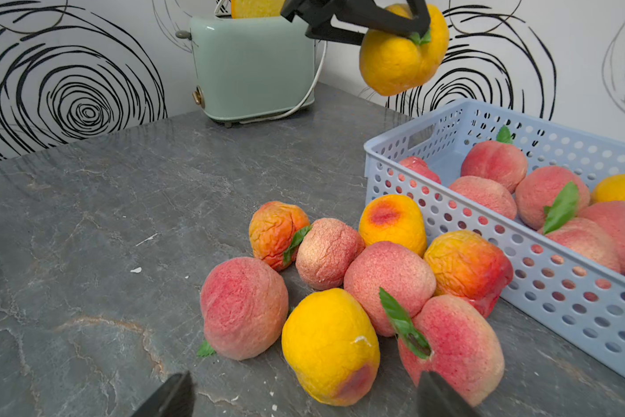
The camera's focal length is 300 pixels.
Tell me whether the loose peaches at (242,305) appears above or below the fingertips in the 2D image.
Above.
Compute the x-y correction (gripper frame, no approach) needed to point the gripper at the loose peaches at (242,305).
4.4 centimetres left, 5.5 centimetres down.
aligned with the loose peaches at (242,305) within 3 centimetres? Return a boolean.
false
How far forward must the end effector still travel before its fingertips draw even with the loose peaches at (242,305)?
Approx. 9.5 centimetres.
